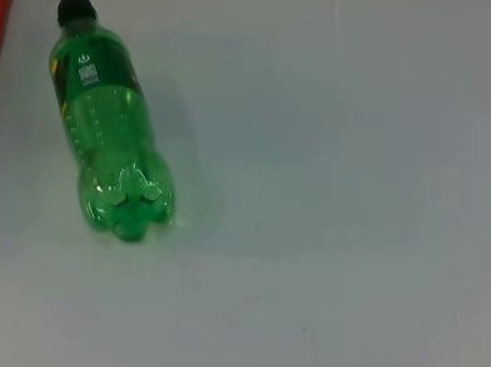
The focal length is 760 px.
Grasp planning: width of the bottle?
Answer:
~5.7cm
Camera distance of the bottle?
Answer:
~47.5cm
